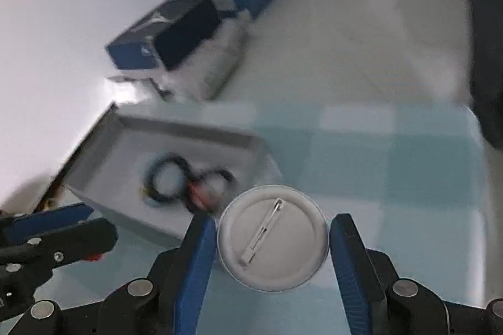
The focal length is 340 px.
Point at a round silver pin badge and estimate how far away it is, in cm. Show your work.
Position in the image: (274, 238)
Edge pixels: (272, 184), (272, 292)
Size in pixels = 292 - 184 = 108 px
Real size: about 4.0 cm
Depth = focal length * real size / size in pixels = 340 * 4.0 / 108 = 12.6 cm
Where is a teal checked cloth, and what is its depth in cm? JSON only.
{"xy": [376, 148], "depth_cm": 29.5}
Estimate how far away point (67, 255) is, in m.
0.132
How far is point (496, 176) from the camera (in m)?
0.610
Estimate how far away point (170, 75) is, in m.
1.050
